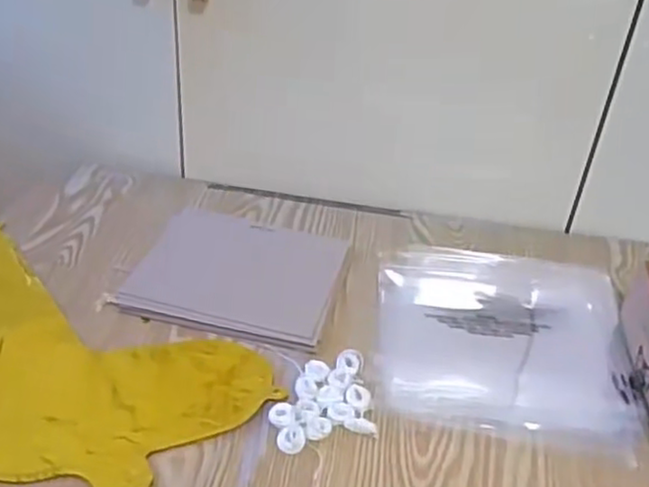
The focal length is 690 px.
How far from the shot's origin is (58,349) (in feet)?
1.94

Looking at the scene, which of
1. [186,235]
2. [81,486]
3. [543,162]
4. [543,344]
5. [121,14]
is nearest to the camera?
[81,486]

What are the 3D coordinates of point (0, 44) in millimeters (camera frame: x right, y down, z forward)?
(-564, -347, 1165)

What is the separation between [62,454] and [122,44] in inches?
41.24

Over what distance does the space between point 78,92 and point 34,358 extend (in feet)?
2.83

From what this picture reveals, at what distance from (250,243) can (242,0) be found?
26.5 centimetres

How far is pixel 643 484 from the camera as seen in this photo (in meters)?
0.53

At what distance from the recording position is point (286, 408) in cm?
54.2

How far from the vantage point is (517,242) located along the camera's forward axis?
81.9 cm

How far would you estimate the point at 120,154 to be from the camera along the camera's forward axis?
55.79 inches

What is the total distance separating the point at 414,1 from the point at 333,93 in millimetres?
134

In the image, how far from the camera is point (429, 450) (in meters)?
0.54

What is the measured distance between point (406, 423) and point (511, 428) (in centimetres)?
8.3

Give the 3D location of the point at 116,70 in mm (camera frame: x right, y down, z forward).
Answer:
(-415, -345, 1359)

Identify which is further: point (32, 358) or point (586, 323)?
point (586, 323)

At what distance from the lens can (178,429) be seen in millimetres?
530

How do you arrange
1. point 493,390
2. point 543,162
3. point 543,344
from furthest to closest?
1. point 543,162
2. point 543,344
3. point 493,390

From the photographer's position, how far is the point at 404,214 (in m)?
0.85

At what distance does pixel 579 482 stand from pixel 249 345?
28.2cm

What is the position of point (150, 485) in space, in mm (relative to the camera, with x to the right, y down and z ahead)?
(-124, 174, 482)

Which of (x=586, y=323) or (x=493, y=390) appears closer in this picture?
(x=493, y=390)

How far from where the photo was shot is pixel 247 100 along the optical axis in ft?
2.70

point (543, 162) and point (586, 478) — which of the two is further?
point (543, 162)
